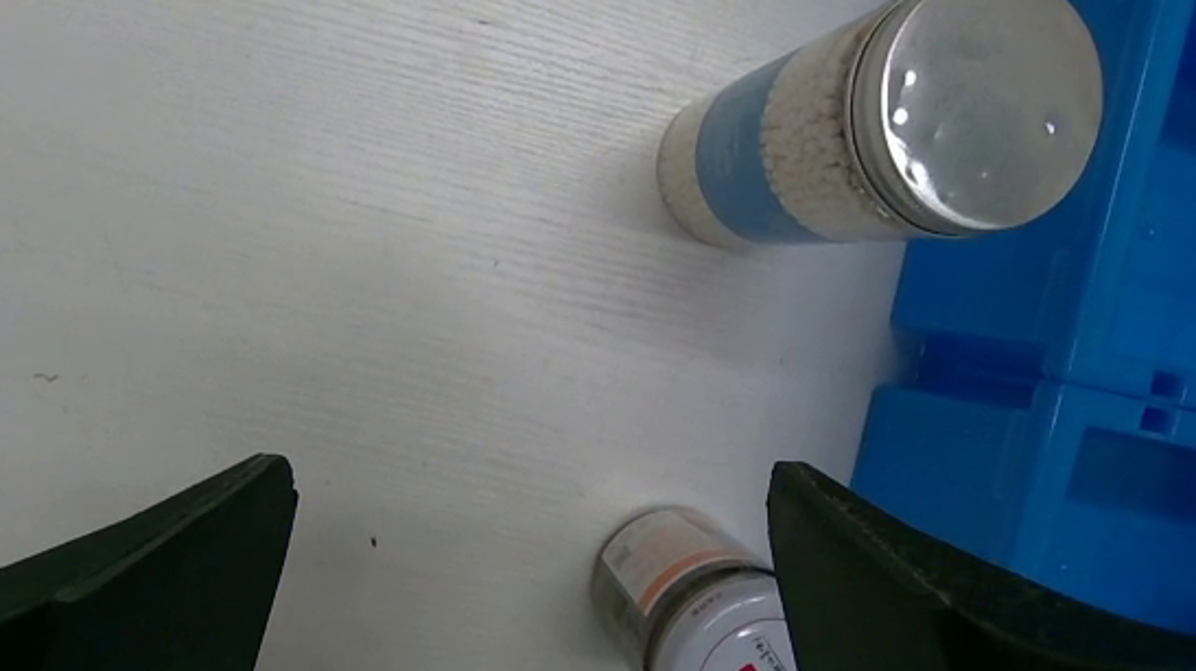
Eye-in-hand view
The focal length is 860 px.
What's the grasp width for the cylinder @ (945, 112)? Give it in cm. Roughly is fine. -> 5 cm
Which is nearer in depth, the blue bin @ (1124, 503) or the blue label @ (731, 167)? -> The blue label
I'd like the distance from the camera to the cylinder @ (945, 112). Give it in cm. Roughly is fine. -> 18 cm
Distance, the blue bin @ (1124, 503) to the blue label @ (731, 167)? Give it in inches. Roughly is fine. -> 11 in
